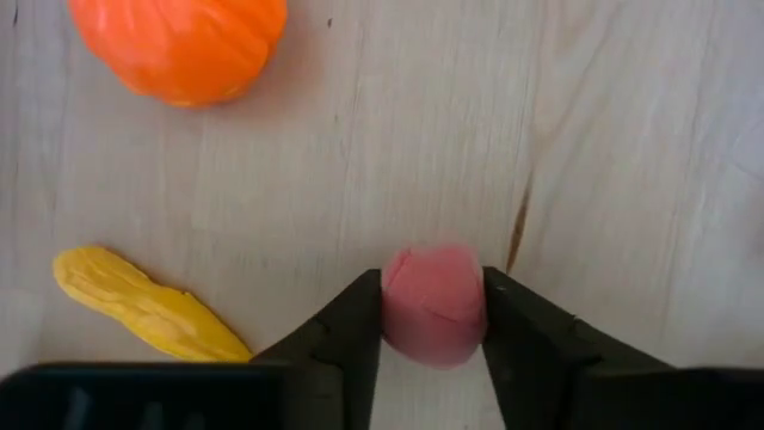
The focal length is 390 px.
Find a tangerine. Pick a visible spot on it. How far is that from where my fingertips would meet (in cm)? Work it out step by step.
Where the fingertips would meet: at (421, 286), depth: about 11.0 cm
Tangerine: at (179, 48), depth: about 8.5 cm
Forward = object depth - fingertip depth = 8.5 - 11.0 = -2.5 cm
Right of the fingertips: about -5.6 cm
Down from the fingertips: about -5.7 cm
Distance = sqrt(forward^2 + right^2 + down^2) = sqrt((-2.5)^2 + (-5.6)^2 + (-5.7)^2) = 8.4 cm
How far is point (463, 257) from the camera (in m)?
0.094
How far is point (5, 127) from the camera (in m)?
0.122
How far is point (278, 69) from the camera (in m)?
0.115
